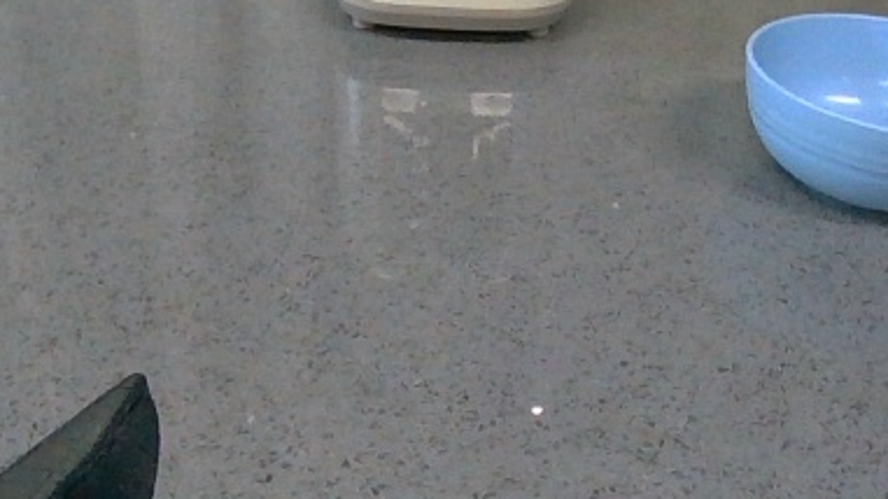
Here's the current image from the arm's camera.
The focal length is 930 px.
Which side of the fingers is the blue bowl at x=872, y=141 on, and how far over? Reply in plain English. It's 160 mm right.
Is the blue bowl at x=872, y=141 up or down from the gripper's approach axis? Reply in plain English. Go down.
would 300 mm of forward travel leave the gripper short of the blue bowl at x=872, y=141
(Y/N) N
